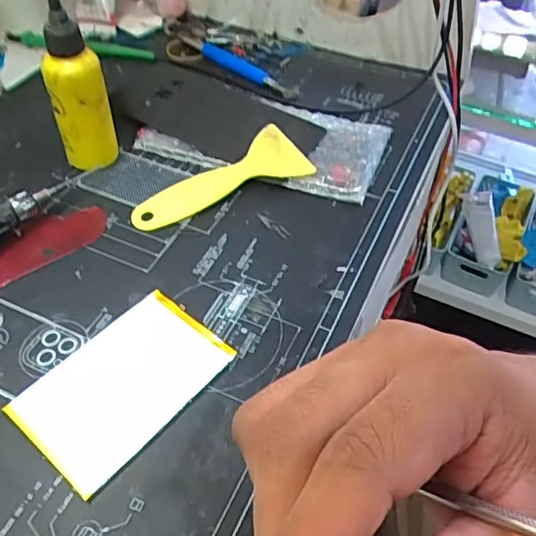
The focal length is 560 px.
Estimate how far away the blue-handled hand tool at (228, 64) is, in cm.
46.9
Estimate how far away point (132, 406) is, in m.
0.279
